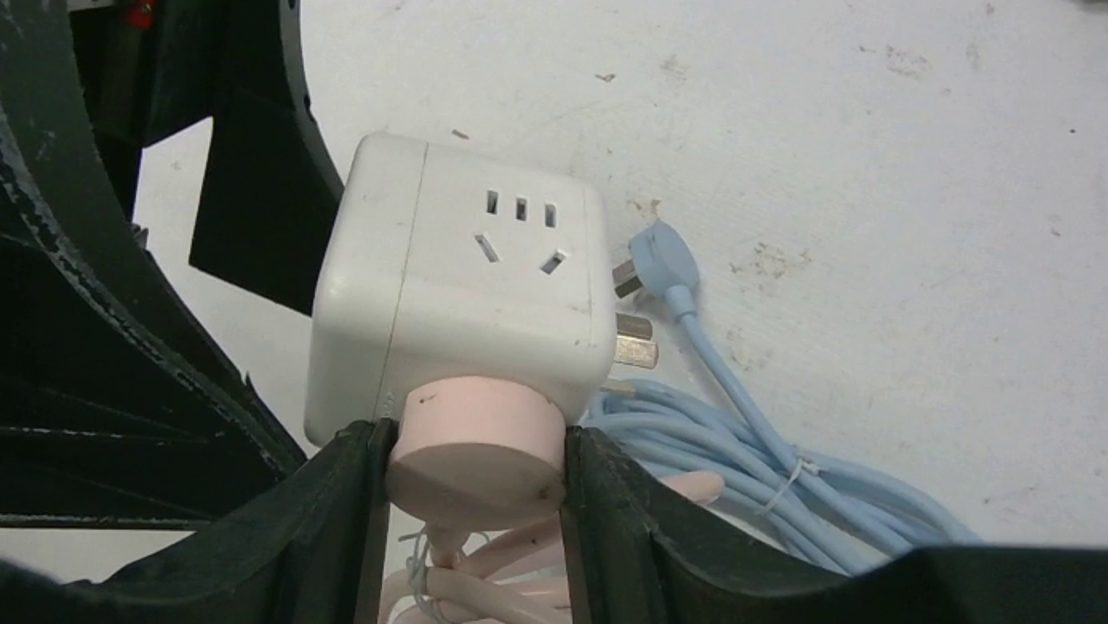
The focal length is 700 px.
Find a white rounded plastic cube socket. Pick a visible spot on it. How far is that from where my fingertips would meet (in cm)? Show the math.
Where the fingertips would meet: pixel (473, 438), depth: about 14.9 cm
White rounded plastic cube socket: pixel (466, 290), depth: about 12.7 cm
Forward = object depth - fingertip depth = 12.7 - 14.9 = -2.2 cm
Right of the fingertips: about -0.1 cm
Down from the fingertips: about -3.0 cm
Total distance = sqrt(forward^2 + right^2 + down^2) = sqrt((-2.2)^2 + (-0.1)^2 + (-3.0)^2) = 3.7 cm
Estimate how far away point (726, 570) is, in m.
0.071
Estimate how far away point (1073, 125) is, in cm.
33.7
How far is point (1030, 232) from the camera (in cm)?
32.2
